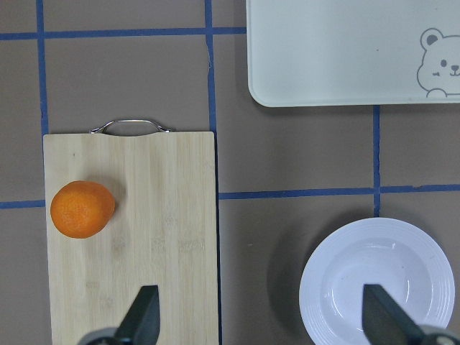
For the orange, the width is 8 cm.
